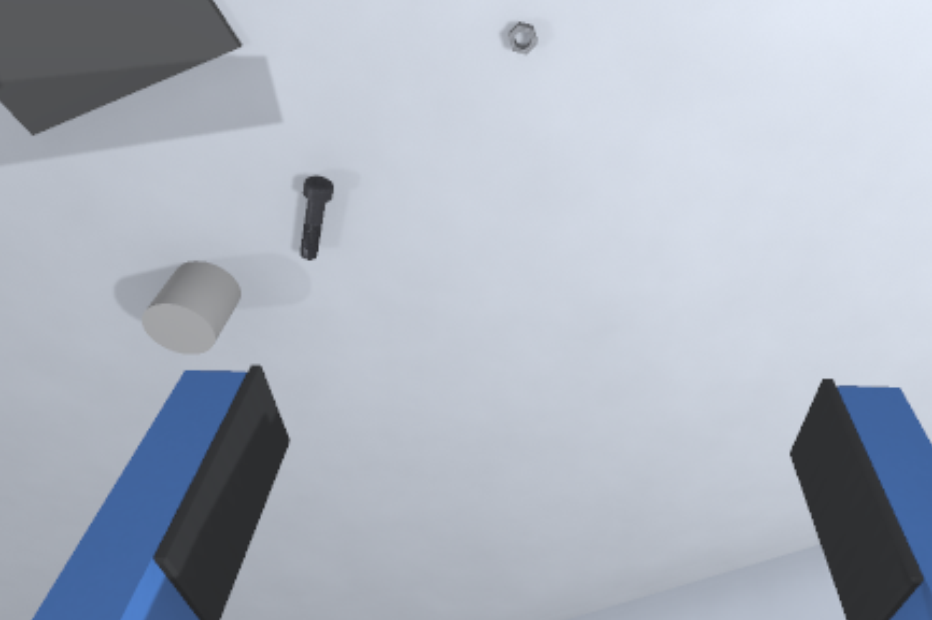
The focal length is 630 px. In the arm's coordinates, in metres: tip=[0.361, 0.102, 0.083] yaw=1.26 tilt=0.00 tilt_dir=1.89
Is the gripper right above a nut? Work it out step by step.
Nut: at (528, 46)
Where the gripper would land: (547, 35)
Gap right in the picture ≈ -0.008 m
Gap up in the picture ≈ -0.002 m
Picture right, in the arm's axes = (cos(yaw), sin(yaw)) = (cos(1.26), sin(1.26)) = (0.306, 0.952)
Picture up, in the arm's axes = (-sin(yaw), cos(yaw)) = (-0.952, 0.306)
Move = gap right · picture right + gap up · picture up = -0.008 · (0.306, 0.952) + (-0.002) · (-0.952, 0.306) = (-0.001, -0.008) m
Target = tip + move = (0.361, 0.102) + (-0.001, -0.008) = (0.360, 0.094) m
Length of the move = √((-0.001)² + (-0.008)²) = 0.008 m
Lined up (within 0.02 m)? 0.008 < 0.02, so yes
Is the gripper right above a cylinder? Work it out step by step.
Cylinder: at (192, 308)
Where the gripper would land: (547, 35)
Gap right in the picture ≈ -0.159 m
Gap up in the picture ≈ -0.115 m
Picture right, in the arm's axes = (cos(yaw), sin(yaw)) = (cos(1.26), sin(1.26)) = (0.306, 0.952)
Picture up, in the arm's axes = (-sin(yaw), cos(yaw)) = (-0.952, 0.306)
Move = gap right · picture right + gap up · picture up = -0.159 · (0.306, 0.952) + (-0.115) · (-0.952, 0.306) = (0.061, -0.187) m
Target = tip + move = (0.361, 0.102) + (0.061, -0.187) = (0.422, -0.085) m
Length of the move = √(0.061² + (-0.187)²) = 0.197 m
Lined up (within 0.02 m)? 0.197 ≥ 0.02, so no
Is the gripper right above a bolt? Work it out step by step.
Bolt: at (315, 214)
Where the gripper would land: (547, 35)
Gap right in the picture ≈ -0.100 m
Gap up in the picture ≈ -0.076 m
Picture right, in the arm's axes = (cos(yaw), sin(yaw)) = (cos(1.26), sin(1.26)) = (0.306, 0.952)
Picture up, in the arm's axes = (-sin(yaw), cos(yaw)) = (-0.952, 0.306)
Move = gap right · picture right + gap up · picture up = -0.100 · (0.306, 0.952) + (-0.076) · (-0.952, 0.306) = (0.042, -0.118) m
Target = tip + move = (0.361, 0.102) + (0.042, -0.118) = (0.403, -0.016) m
Length of the move = √(0.042² + (-0.118)²) = 0.125 m
Lined up (within 0.02 m)? 0.125 ≥ 0.02, so no
